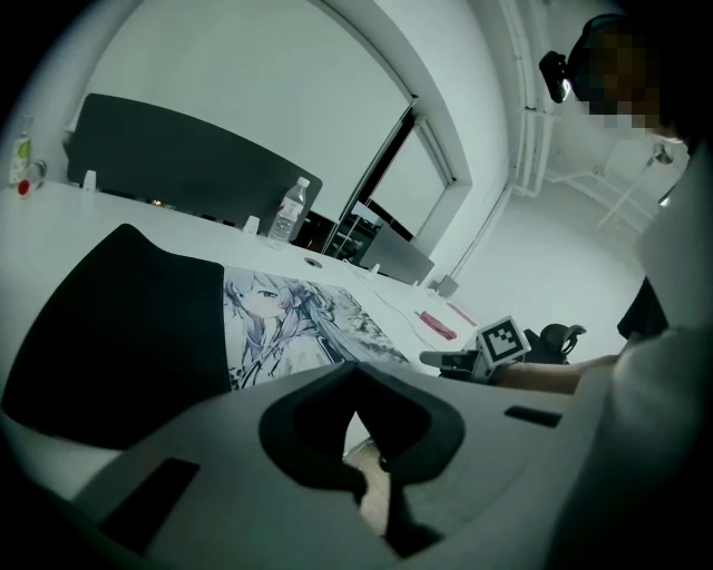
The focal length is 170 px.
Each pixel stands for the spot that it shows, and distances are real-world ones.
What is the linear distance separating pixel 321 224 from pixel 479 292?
235.7 centimetres

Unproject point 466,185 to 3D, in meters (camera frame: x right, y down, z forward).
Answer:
(0.986, -0.884, 1.236)

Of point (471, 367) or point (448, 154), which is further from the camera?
point (448, 154)

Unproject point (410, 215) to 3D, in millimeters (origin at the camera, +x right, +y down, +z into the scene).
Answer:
(434, -548, 1272)

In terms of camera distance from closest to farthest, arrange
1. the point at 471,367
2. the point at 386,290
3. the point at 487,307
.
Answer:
the point at 471,367
the point at 386,290
the point at 487,307

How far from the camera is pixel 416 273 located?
1.25 m

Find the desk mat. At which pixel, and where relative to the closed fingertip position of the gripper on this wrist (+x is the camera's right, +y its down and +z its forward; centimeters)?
(289,323), offset (-12.0, 1.4, 15.3)

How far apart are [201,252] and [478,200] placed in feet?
7.07

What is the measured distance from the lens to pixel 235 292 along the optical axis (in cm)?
24.7

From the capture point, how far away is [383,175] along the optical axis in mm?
909

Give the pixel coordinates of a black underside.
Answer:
(124, 323)

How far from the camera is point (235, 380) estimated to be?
0.14m

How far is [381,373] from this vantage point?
0.09m

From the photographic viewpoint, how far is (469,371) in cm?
23.4

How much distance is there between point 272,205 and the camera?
463 millimetres

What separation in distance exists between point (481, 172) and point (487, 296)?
5.503ft

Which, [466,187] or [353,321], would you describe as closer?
[353,321]

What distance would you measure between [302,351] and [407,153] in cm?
121.3

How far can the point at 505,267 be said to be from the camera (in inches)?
76.27
